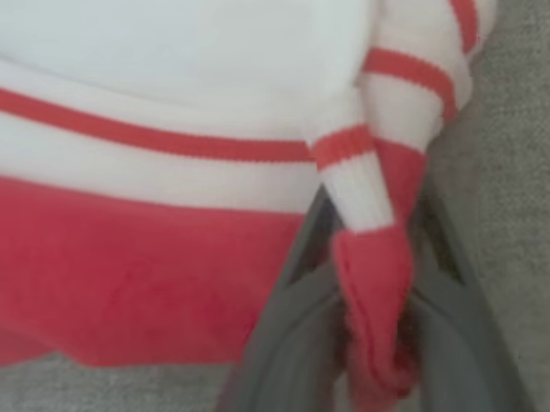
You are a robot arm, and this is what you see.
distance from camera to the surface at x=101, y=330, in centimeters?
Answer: Around 10.8 centimeters.
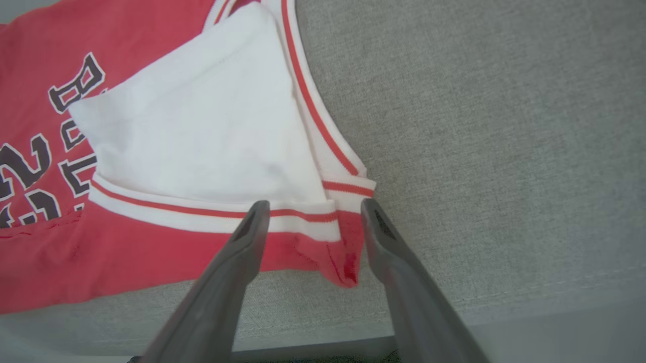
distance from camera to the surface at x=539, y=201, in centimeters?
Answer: Around 10.8 centimeters.
